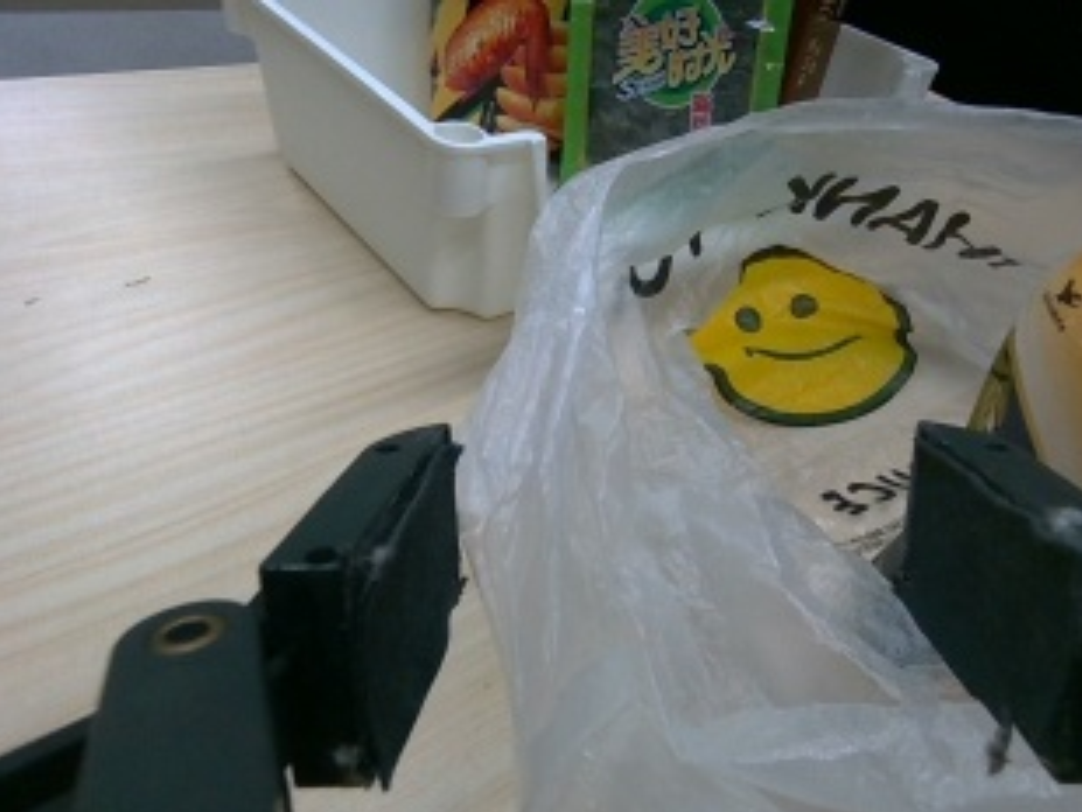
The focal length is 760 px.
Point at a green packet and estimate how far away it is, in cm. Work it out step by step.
Position in the image: (670, 61)
Endpoints: (569, 89), (779, 89)
Size in pixels = 779 - 569 = 210 px
Real size ≈ 10.2 cm
Depth = focal length · real size / size in pixels = 760 · 10.2 / 210 = 36.9 cm
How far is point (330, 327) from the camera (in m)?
0.282
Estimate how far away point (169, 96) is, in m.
0.398
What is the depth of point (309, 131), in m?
0.314
